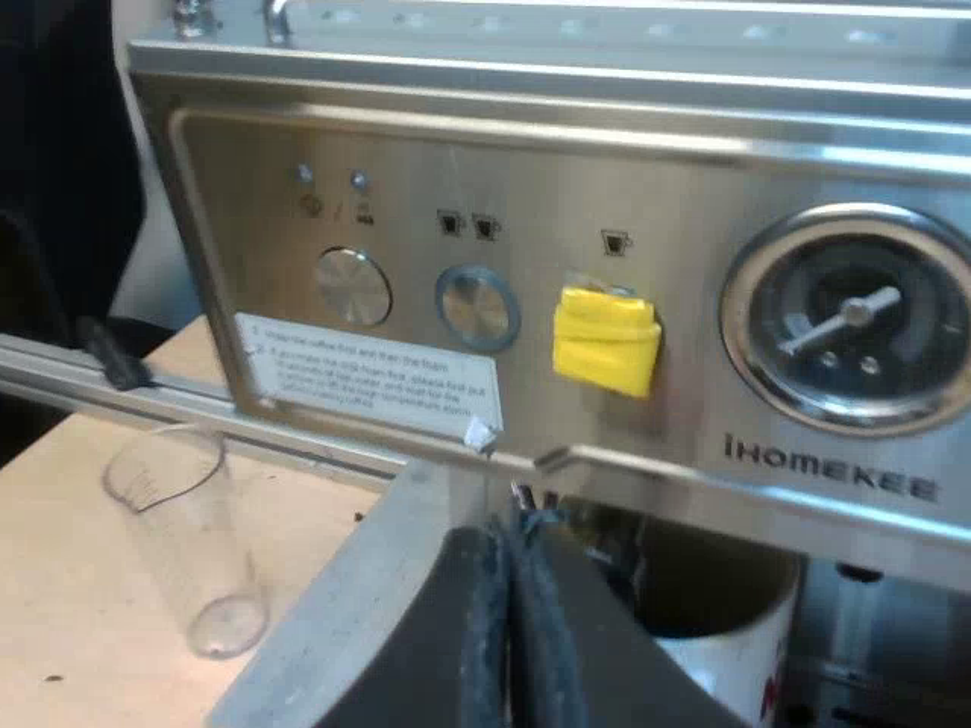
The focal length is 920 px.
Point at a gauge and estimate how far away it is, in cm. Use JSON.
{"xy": [850, 322], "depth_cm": 16.7}
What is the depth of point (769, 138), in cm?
15.7
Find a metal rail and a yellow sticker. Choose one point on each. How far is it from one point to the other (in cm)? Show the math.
Metal rail: at (152, 392), depth ≈ 65.4 cm
Yellow sticker: at (606, 340), depth ≈ 18.5 cm
Difference across the image ≈ 26.5 cm
Depth difference = 65.4 − 18.5 = 46.9 cm
Straight-line distance = √(difference across the image² + depth difference²) = √(26.5² + 46.9²) = 53.9 cm
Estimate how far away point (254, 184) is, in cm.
20.3
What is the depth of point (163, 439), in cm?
45.0
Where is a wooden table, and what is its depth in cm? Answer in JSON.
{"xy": [61, 607], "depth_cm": 51.3}
